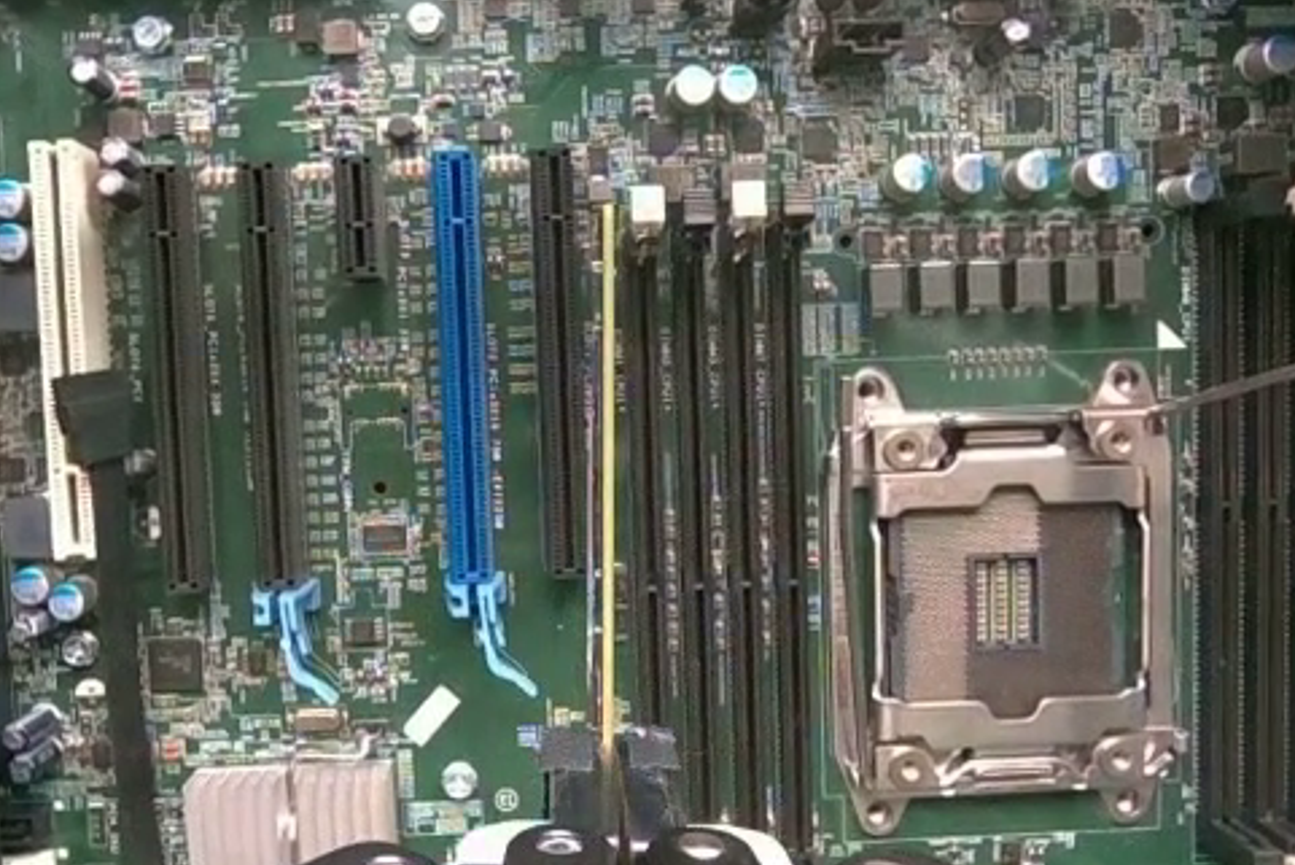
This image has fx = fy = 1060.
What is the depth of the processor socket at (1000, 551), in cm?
23.5
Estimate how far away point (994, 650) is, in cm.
23.1
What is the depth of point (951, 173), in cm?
22.2
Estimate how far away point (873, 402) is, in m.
0.230
